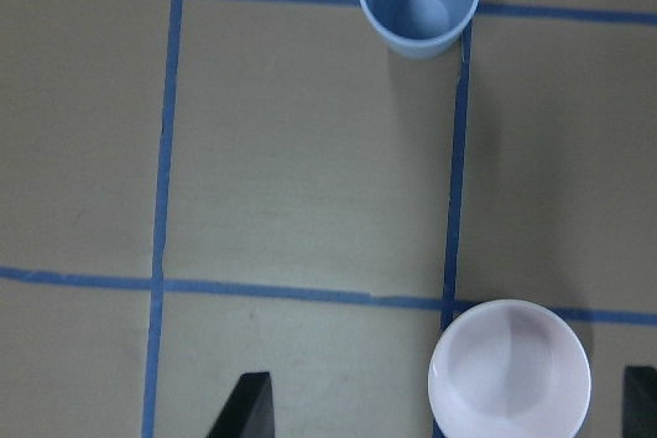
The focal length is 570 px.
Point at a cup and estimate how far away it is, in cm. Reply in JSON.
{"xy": [510, 374], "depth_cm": 46.0}
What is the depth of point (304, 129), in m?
0.466
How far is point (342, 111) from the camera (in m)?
0.465
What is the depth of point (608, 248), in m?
0.460
